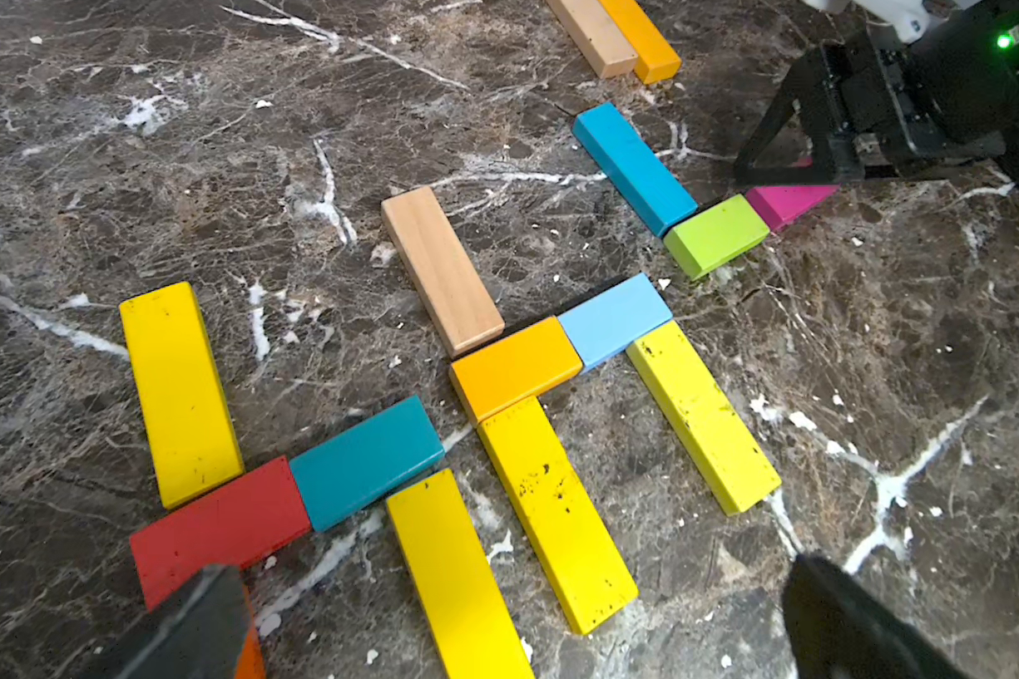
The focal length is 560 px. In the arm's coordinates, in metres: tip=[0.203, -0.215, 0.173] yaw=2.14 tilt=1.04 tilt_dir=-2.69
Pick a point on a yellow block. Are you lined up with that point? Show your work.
Yellow block: at (463, 602)
Where the gripper would land if lowered vertically: (435, 616)
Offset right in the image ≈ 0.010 m
Offset up in the image ≈ 0.004 m
Image right, in the arm's axes = (cos(yaw), sin(yaw)) = (cos(2.14), sin(2.14)) = (-0.539, 0.842)
Image up, in the arm's axes = (-sin(yaw), cos(yaw)) = (-0.842, -0.539)
Move = offset right · image right + offset up · image up = 0.010 · (-0.539, 0.842) + 0.004 · (-0.842, -0.539) = (-0.009, 0.006) m
New position = tip + move = (0.203, -0.215) + (-0.009, 0.006) = (0.194, -0.209) m
Length of the move = √((-0.009)² + 0.006²) = 0.011 m
Lined up (within 0.02 m)? 0.011 < 0.02, so yes
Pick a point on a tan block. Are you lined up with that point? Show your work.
Tan block: at (439, 273)
Where the gripper would land if lowered vertically: (435, 616)
Offset right in the image ≈ -0.007 m
Offset up in the image ≈ 0.145 m
Image right, in the arm's axes = (cos(yaw), sin(yaw)) = (cos(2.14), sin(2.14)) = (-0.539, 0.842)
Image up, in the arm's axes = (-sin(yaw), cos(yaw)) = (-0.842, -0.539)
Move = offset right · image right + offset up · image up = -0.007 · (-0.539, 0.842) + 0.145 · (-0.842, -0.539) = (-0.118, -0.084) m
New position = tip + move = (0.203, -0.215) + (-0.118, -0.084) = (0.085, -0.299) m
Length of the move = √((-0.118)² + (-0.084)²) = 0.145 m
Lined up (within 0.02 m)? 0.145 ≥ 0.02, so no
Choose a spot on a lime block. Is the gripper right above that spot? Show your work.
Lime block: at (715, 233)
Where the gripper would land if lowered vertically: (435, 616)
Offset right in the image ≈ 0.155 m
Offset up in the image ≈ 0.185 m
Image right, in the arm's axes = (cos(yaw), sin(yaw)) = (cos(2.14), sin(2.14)) = (-0.539, 0.842)
Image up, in the arm's axes = (-sin(yaw), cos(yaw)) = (-0.842, -0.539)
Move = offset right · image right + offset up · image up = 0.155 · (-0.539, 0.842) + 0.185 · (-0.842, -0.539) = (-0.239, 0.031) m
New position = tip + move = (0.203, -0.215) + (-0.239, 0.031) = (-0.036, -0.184) m
Length of the move = √((-0.239)² + 0.031²) = 0.241 m
Lined up (within 0.02 m)? 0.241 ≥ 0.02, so no
